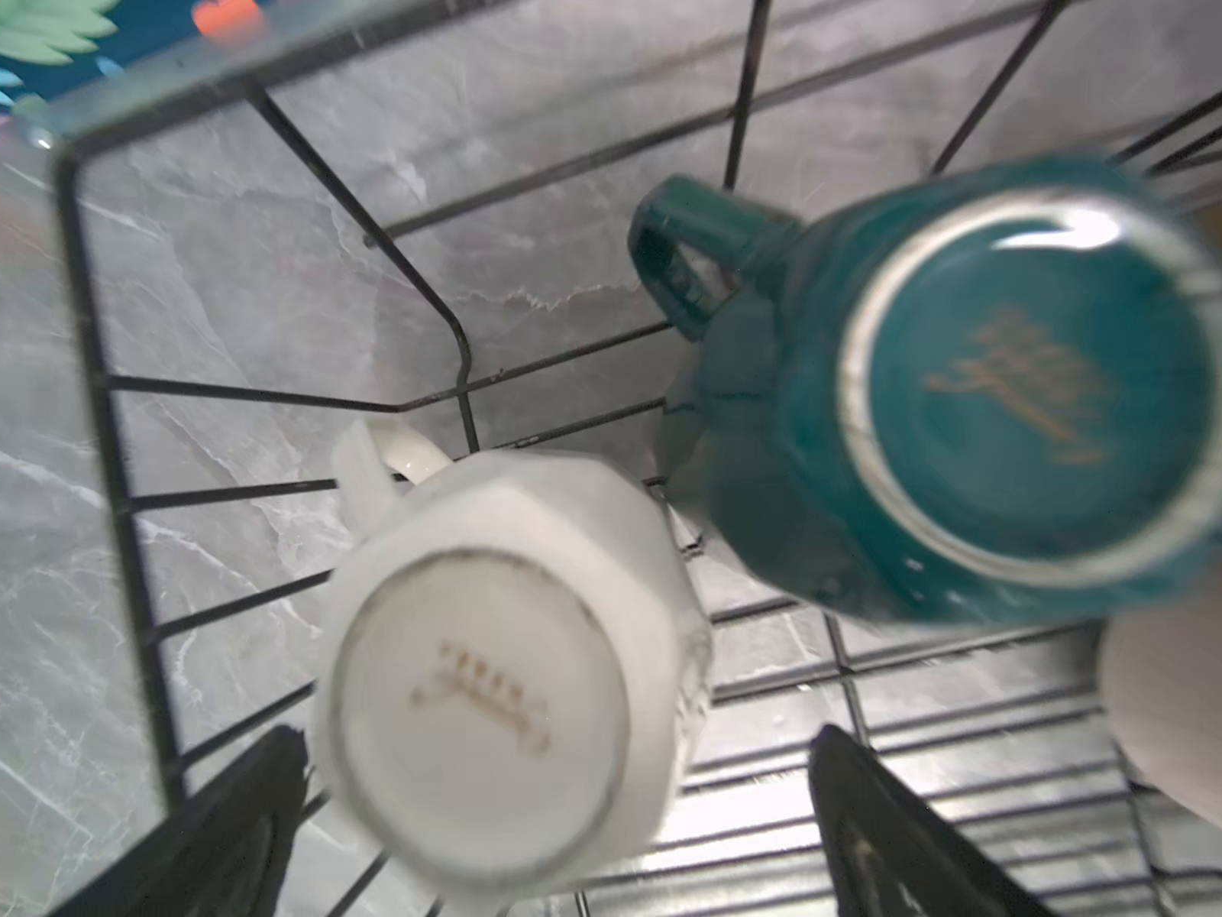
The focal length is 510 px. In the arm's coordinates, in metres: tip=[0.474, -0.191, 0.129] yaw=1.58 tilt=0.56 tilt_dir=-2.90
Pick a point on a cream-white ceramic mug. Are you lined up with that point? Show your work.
Cream-white ceramic mug: pixel (514, 695)
Where the gripper would land: (554, 760)
Error right in the image ≈ -0.003 m
Error up in the image ≈ 0.017 m
Image right, in the arm's axes = (cos(yaw), sin(yaw)) = (cos(1.58), sin(1.58)) = (-0.009, 1.000)
Image up, in the arm's axes = (-sin(yaw), cos(yaw)) = (-1.000, -0.009)
Move = error right × image right + error up × image up = -0.003 × (-0.009, 1.000) + 0.017 × (-1.000, -0.009) = (-0.017, -0.003) m
Goal = tip + move = (0.474, -0.191) + (-0.017, -0.003) = (0.457, -0.194) m
Length of the move = √((-0.017)² + (-0.003)²) = 0.017 m
Lined up (within 0.02 m)? 0.017 < 0.02, so yes
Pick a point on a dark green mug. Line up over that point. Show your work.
Dark green mug: pixel (967, 422)
Where the gripper would land: (554, 760)
Error right in the image ≈ 0.056 m
Error up in the image ≈ 0.052 m
Image right, in the arm's axes = (cos(yaw), sin(yaw)) = (cos(1.58), sin(1.58)) = (-0.009, 1.000)
Image up, in the arm's axes = (-sin(yaw), cos(yaw)) = (-1.000, -0.009)
Move = error right × image right + error up × image up = 0.056 × (-0.009, 1.000) + 0.052 × (-1.000, -0.009) = (-0.053, 0.056) m
Goal = tip + move = (0.474, -0.191) + (-0.053, 0.056) = (0.421, -0.135) m
Length of the move = √((-0.053)² + 0.056²) = 0.077 m
Lined up before moving (within 0.02 m)? 0.077 ≥ 0.02, so no
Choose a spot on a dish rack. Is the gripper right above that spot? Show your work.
Dish rack: pixel (1155, 889)
Where the gripper would land: (554, 760)
Error right in the image ≈ 0.196 m
Error up in the image ≈ -0.083 m
Image right, in the arm's axes = (cos(yaw), sin(yaw)) = (cos(1.58), sin(1.58)) = (-0.009, 1.000)
Image up, in the arm's axes = (-sin(yaw), cos(yaw)) = (-1.000, -0.009)
Move = error right × image right + error up × image up = 0.196 × (-0.009, 1.000) + (-0.083) × (-1.000, -0.009) = (0.081, 0.197) m
Goal = tip + move = (0.474, -0.191) + (0.081, 0.197) = (0.555, 0.006) m
Length of the move = √(0.081² + 0.197²) = 0.213 m
Lined up (within 0.02 m)? 0.213 ≥ 0.02, so no
